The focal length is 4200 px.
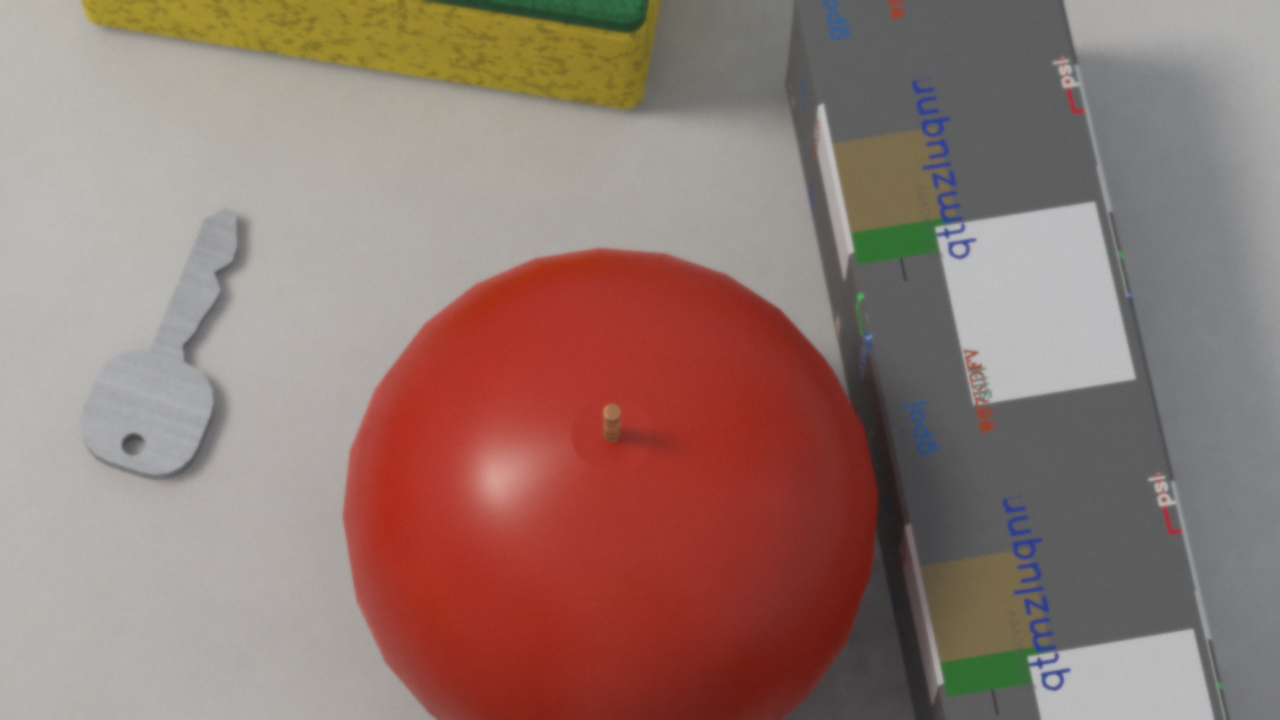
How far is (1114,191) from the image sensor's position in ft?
2.366

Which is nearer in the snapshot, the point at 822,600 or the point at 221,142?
the point at 822,600

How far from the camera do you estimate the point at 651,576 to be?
2.035 feet

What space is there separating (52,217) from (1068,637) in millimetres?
191

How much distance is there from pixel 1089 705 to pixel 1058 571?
0.072 ft

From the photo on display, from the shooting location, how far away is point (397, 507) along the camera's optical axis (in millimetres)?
633

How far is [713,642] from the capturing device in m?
0.626

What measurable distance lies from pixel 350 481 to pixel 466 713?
0.041 m

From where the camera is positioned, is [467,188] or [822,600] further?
[467,188]

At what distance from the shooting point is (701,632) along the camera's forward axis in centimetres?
62.4

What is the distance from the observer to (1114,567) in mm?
658

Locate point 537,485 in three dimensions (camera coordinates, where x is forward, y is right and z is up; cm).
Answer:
(62.2, -1.5, -1.9)

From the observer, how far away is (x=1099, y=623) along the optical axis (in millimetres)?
655

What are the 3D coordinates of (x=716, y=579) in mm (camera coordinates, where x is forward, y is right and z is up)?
(623, 11, -33)

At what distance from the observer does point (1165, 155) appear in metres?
0.723

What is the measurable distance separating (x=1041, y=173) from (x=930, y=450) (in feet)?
0.168

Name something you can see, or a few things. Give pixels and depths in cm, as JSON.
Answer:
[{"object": "key", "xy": [161, 374], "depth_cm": 70.4}]
